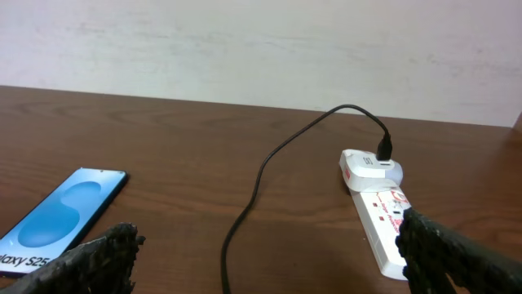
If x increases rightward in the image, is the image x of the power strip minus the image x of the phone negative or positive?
positive
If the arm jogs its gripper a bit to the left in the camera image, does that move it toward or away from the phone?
toward
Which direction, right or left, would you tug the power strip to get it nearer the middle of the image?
left
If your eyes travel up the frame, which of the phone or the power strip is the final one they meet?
the power strip
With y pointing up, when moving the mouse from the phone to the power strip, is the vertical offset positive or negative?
positive
